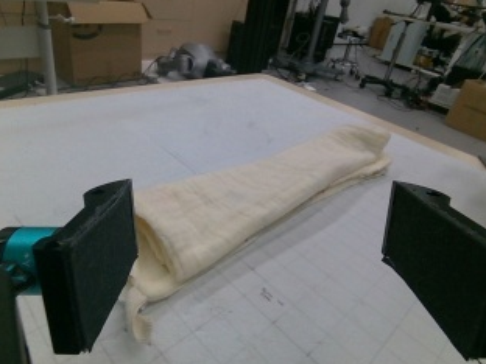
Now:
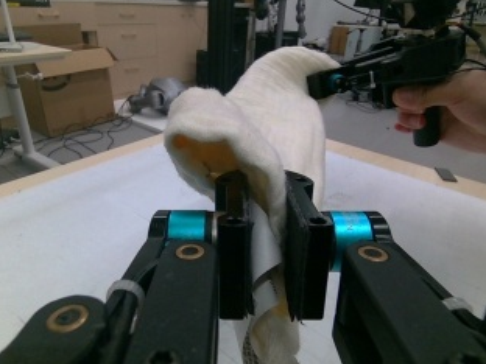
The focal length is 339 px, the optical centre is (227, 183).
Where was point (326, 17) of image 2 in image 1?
[372, 5]
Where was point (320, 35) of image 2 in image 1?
[362, 22]
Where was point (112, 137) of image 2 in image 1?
hidden
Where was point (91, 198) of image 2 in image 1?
[108, 121]
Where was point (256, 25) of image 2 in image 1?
[297, 4]
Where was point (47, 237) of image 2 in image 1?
[57, 148]
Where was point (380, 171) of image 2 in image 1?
[421, 148]
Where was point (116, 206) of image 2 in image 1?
[134, 132]
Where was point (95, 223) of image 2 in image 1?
[110, 144]
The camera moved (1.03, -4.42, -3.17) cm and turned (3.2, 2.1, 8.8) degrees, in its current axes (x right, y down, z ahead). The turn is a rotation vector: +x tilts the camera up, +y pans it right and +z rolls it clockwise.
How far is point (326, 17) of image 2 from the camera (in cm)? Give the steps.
Same point in image 1: (372, 5)
Lens distortion: small
Without the rotation = (372, 5) rotated by (-3.2, -2.1, -8.8) degrees = (328, 12)
Shift in y = 12 - 17 = -5 px, too small to triangulate
Estimated depth ~ 381.7 cm
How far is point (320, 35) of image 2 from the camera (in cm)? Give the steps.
Same point in image 1: (362, 22)
Lens distortion: small
Without the rotation = (362, 22) rotated by (-3.2, -2.1, -8.8) degrees = (321, 29)
Shift in y = 29 - 35 = -6 px, too small to triangulate
Estimated depth ~ 391.5 cm
